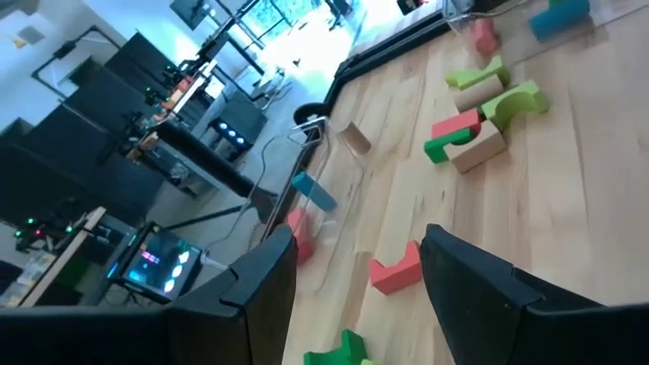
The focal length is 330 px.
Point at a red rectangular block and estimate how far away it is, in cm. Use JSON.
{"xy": [464, 121], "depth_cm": 40.8}
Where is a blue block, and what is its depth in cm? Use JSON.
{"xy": [305, 184], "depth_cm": 50.0}
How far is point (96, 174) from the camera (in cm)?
339.7
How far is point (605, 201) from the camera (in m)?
0.28
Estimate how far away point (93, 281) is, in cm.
255.1
